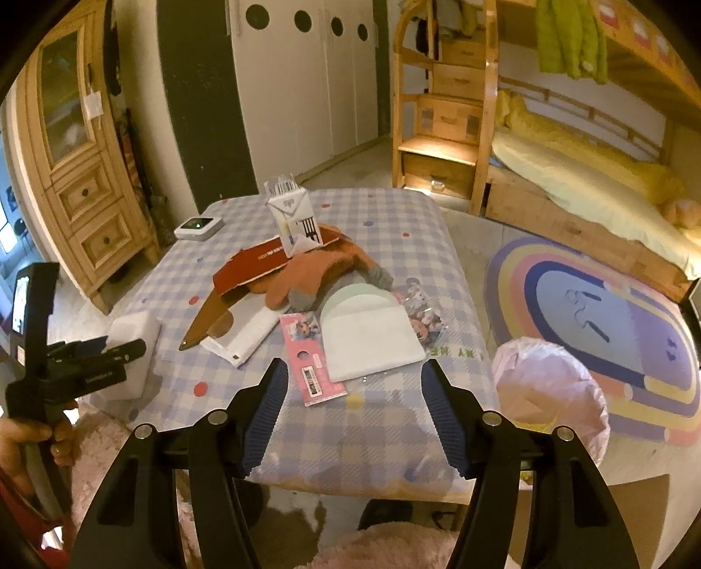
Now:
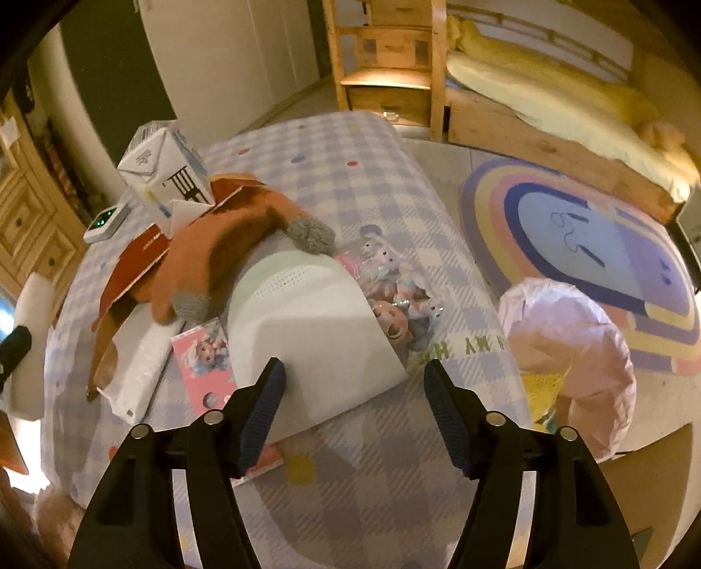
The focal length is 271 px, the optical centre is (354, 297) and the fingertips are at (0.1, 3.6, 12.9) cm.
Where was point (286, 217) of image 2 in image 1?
[367, 264]
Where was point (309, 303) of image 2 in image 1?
[375, 312]
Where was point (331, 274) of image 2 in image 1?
[389, 300]
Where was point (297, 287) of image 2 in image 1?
[369, 303]
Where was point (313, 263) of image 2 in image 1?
[379, 292]
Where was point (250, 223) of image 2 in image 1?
[344, 261]
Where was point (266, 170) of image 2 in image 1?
[344, 226]
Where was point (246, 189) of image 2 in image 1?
[339, 239]
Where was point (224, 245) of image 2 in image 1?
[328, 271]
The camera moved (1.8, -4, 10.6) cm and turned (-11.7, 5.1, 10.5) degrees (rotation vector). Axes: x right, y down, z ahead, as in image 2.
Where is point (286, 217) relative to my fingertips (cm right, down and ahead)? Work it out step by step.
In image 1: (367, 264)
Lens distortion: too large to triangulate
Depth: about 15.1 cm
Right of the camera: about -4.0 cm
Down from the camera: about -4.7 cm
From the fingertips = (right, down, depth) - fingertips = (-4.0, -4.7, 15.1) - (0.1, 3.6, 12.9) = (-4.1, -8.3, 2.2) cm
If I closed now, would that point be between the fingertips? no
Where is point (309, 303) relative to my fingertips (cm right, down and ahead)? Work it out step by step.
In image 1: (375, 312)
Lens distortion: small
Corrected for the turn = (375, 312) rotated by (11.7, -5.1, -10.5) degrees = (348, 255)
Parallax in y = 255 - 303 = -48 px
Pixels from centre = 255 - 297 = -42 px
Depth = (focal length * move down - pixels from centre * move ahead) / parallax = (271 * (-4) - (-42) * 10.6) / (-48) = (-1084 - (-445.2)) / (-48) = -638.8 / (-48) = 13.3 cm
Right of the camera = (x - centre x) * depth / focal length = (309 - 354) * 13.3 / 271 = -2.2 cm
Down from the camera = (y - centre y) * depth / focal length = (303 - 297) * 13.3 / 271 = 0.3 cm
From the fingertips = (right, down, depth) - fingertips = (-2.2, 0.3, 13.3) - (0.1, 3.6, 12.9) = (-2.3, -3.3, 0.4) cm
If I closed now, would that point be between the fingertips? no
